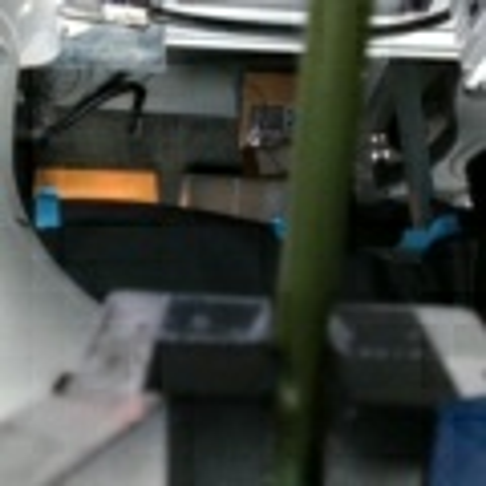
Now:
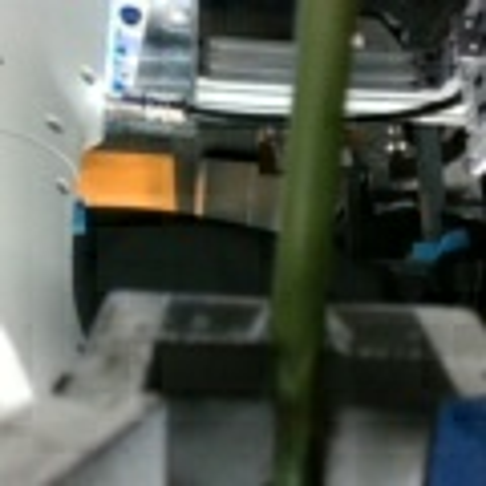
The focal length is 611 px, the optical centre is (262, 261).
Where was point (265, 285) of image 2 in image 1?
[250, 274]
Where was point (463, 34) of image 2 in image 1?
out of view
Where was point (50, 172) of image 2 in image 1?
out of view
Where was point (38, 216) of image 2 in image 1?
out of view
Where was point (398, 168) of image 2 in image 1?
[384, 174]
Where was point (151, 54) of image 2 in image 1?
out of view
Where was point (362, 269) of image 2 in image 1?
[351, 257]
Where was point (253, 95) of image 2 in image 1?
hidden
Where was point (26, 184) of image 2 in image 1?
out of view
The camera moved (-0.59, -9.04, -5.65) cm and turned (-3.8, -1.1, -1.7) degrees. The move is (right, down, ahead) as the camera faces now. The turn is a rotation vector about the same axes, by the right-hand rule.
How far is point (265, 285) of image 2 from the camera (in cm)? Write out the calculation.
Match in image 1: (250, 274)
Lens distortion: small
Without the rotation = (250, 274) rotated by (3.8, 1.1, 1.7) degrees = (262, 233)
Shift in y = 233 - 285 = -52 px
Pixels from centre = 233 - 261 = -28 px
Depth = (focal length · move down - pixels from centre · move ahead) / shift = (611 · (-9.04) - (-28) · (-5.65)) / (-52) = (-5523.44 - 158.2) / (-52) = -5681.64 / (-52) = 109.3 cm
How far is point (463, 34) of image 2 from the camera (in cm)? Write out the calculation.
Match in image 1: out of view, so can't triangulate
Depth by eye ≈ 52.2 cm
